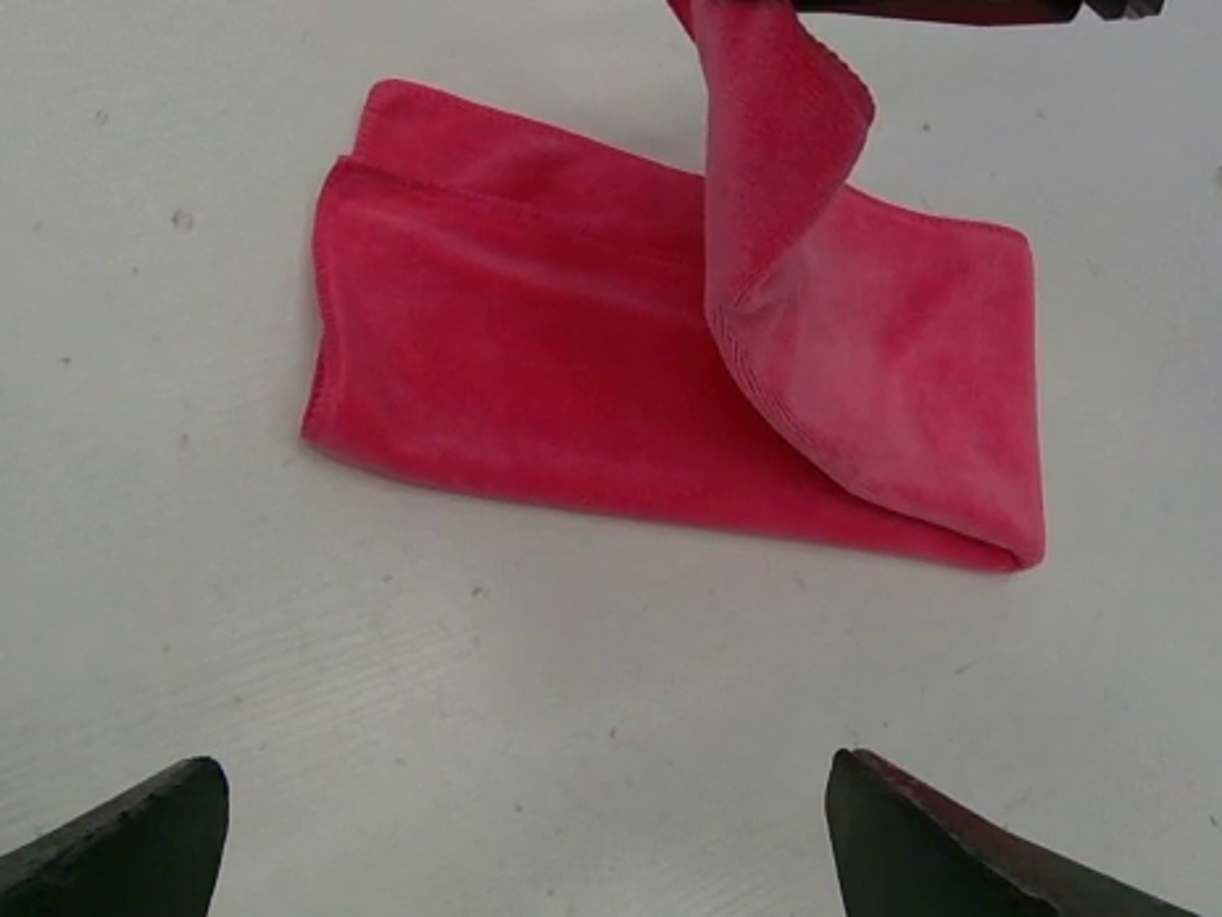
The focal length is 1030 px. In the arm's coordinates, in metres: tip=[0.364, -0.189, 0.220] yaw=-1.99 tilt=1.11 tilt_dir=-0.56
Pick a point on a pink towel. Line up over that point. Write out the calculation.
Pink towel: pixel (543, 378)
Going straight down, the gripper lands at: (373, 820)
Gap right in the image ≈ 0.053 m
Gap up in the image ≈ 0.163 m
Image right, in the arm's axes = (cos(yaw), sin(yaw)) = (cos(-1.99), sin(-1.99)) = (-0.407, -0.913)
Image up, in the arm's axes = (-sin(yaw), cos(yaw)) = (0.913, -0.407)
Move = gap right × image right + gap up × image up = 0.053 × (-0.407, -0.913) + 0.163 × (0.913, -0.407) = (0.127, -0.115) m
Target = tip + move = (0.364, -0.189) + (0.127, -0.115) = (0.491, -0.304) m
Length of the move = √(0.127² + (-0.115)²) = 0.171 m
Lined up already (within 0.02 m)? 0.171 ≥ 0.02, so no
